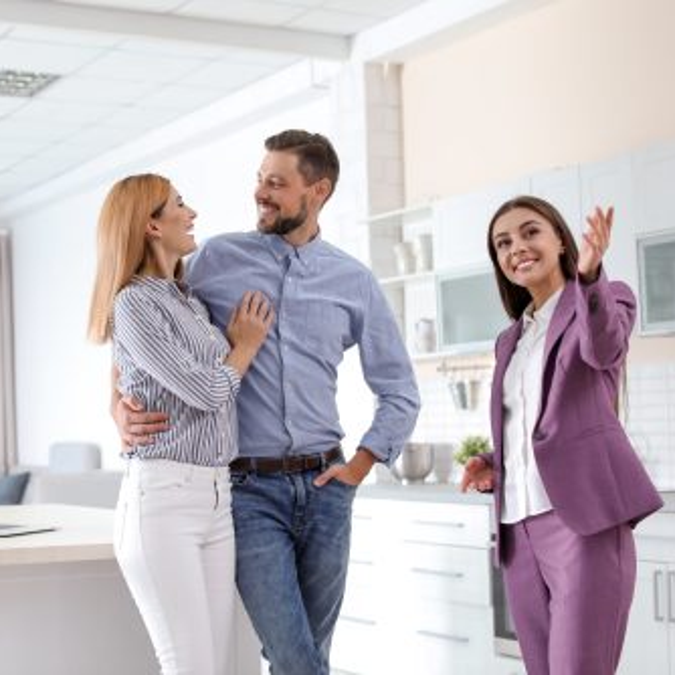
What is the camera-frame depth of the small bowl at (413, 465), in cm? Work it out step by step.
Edges: (392, 468), (433, 468)
Physical size across the view ~ 17.5 cm
Apparent size = 433 - 392 = 41 px
Focal length ~ 1450 px
Depth = focal length * physical size / apparent size = 1450 * 17.5 / 41 = 618.9 cm
